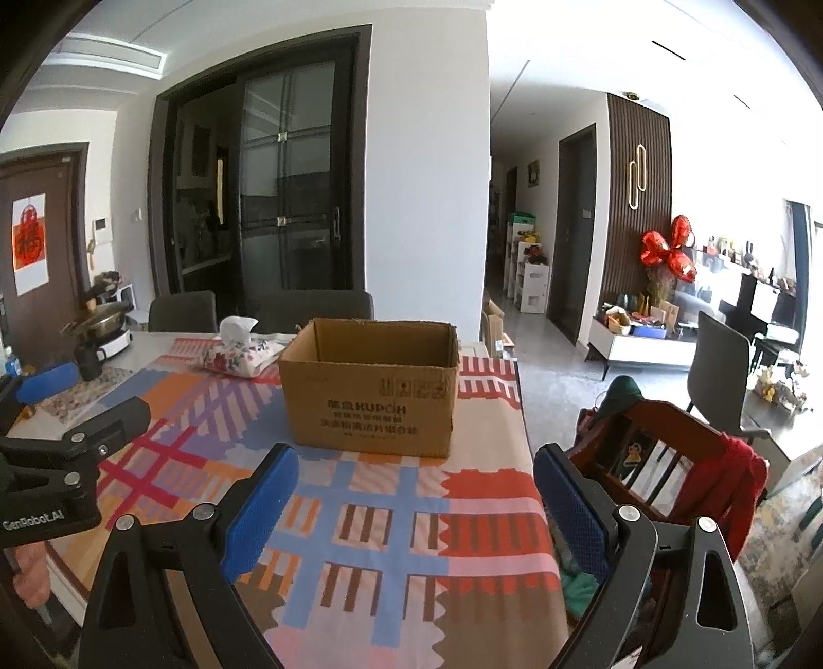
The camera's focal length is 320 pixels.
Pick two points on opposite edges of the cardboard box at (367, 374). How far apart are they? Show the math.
Physical span ~ 20.2 cm
Edge pixels: (363, 452), (371, 321)
Span in the image = sqrt((371 - 363)**2 + (452 - 321)**2) = 131 px
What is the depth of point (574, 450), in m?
0.486
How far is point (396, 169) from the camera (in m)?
1.300
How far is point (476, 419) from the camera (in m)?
0.512
